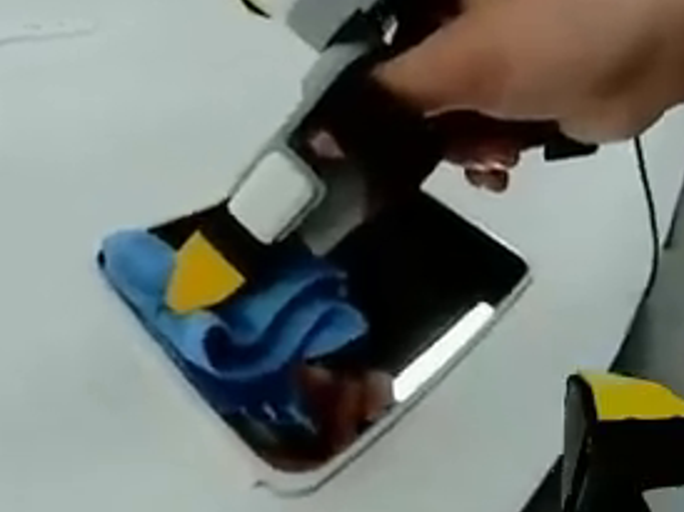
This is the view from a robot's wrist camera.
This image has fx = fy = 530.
Q1. camera to the surface at (66, 435) distance pls
[A] 11.7 cm [B] 19.3 cm
A1. B

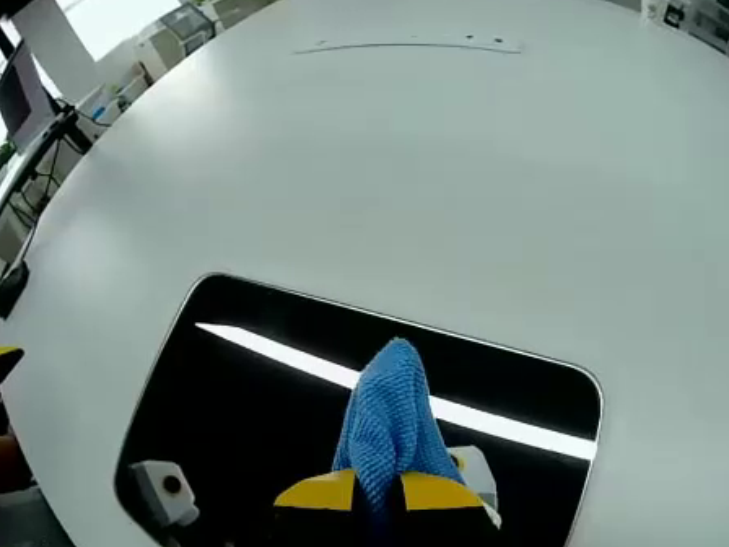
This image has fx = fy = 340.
Q2. camera to the surface at (187, 233) distance pls
[A] 48.7 cm [B] 23.6 cm
A2. B

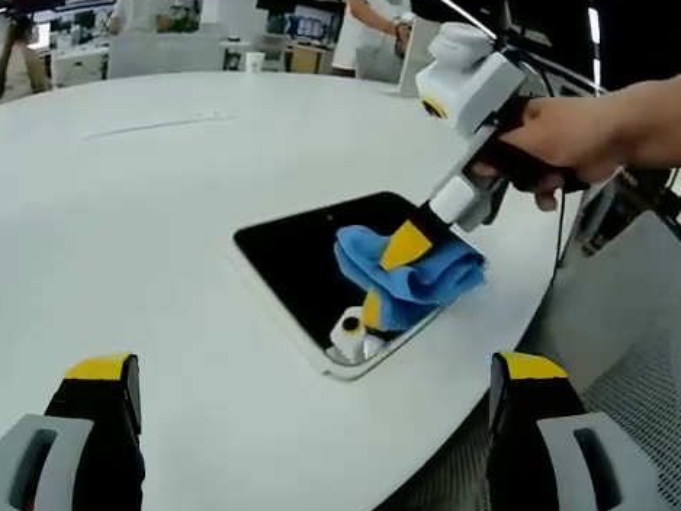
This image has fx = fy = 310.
Q3. camera to the surface at (282, 401) distance pls
[A] 33.2 cm [B] 17.3 cm
A3. B

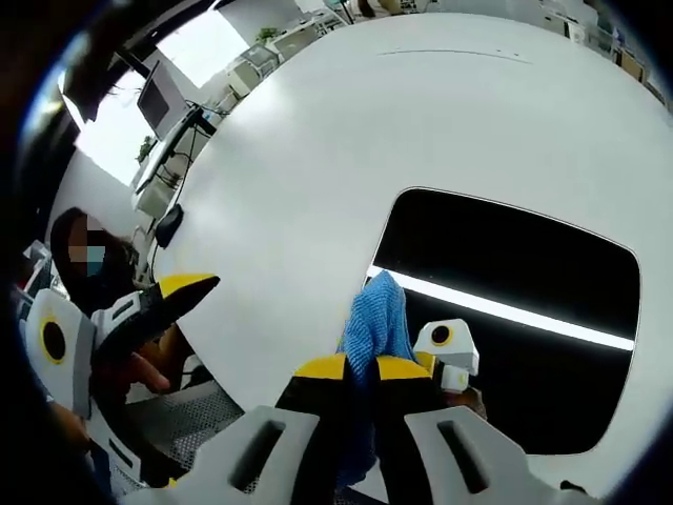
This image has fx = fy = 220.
Q4. camera to the surface at (426, 155) distance pls
[A] 30.7 cm [B] 95.5 cm [C] 54.2 cm [D] 17.4 cm
A4. D

